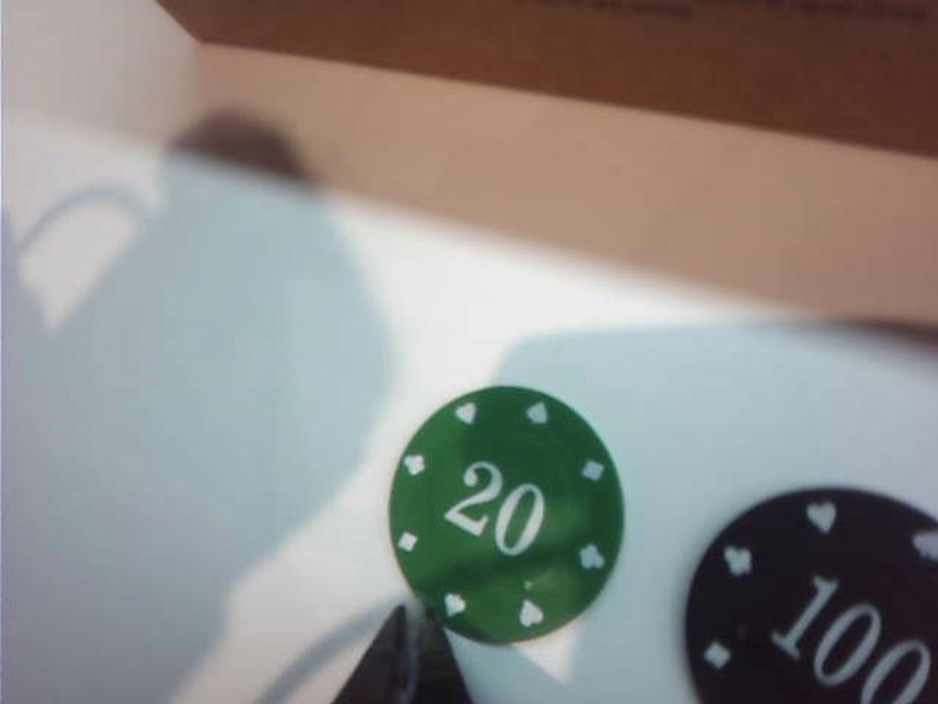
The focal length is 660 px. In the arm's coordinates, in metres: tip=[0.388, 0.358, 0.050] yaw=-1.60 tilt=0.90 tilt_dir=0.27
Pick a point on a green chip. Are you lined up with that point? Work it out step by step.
Green chip: pixel (506, 492)
Spot straight below the gripper: (436, 606)
Error right in the picture ~ 0.011 m
Error up in the picture ~ 0.017 m
Picture right, in the arm's axes = (cos(yaw), sin(yaw)) = (cos(-1.60), sin(-1.60)) = (-0.029, -1.000)
Picture up, in the arm's axes = (-sin(yaw), cos(yaw)) = (1.000, -0.029)
Move = error right * picture right + error up * picture up = 0.011 * (-0.029, -1.000) + 0.017 * (1.000, -0.029) = (0.017, -0.011) m
Goal = tip + move = (0.388, 0.358) + (0.017, -0.011) = (0.405, 0.347) m
Length of the move = sqrt(0.017**2 + (-0.011)**2) = 0.02025 m
Lined up (within 0.02 m)? 0.02025 >= 0.02, so no
